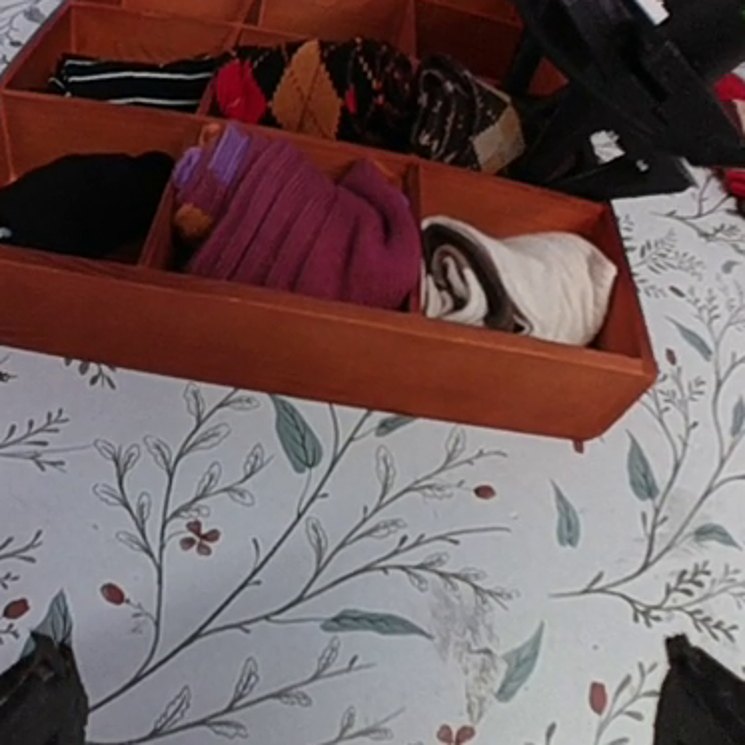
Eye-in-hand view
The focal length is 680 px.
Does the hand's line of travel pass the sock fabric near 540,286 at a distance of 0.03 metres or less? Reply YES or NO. NO
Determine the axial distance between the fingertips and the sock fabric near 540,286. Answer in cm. Approximately 16.1 centimetres.
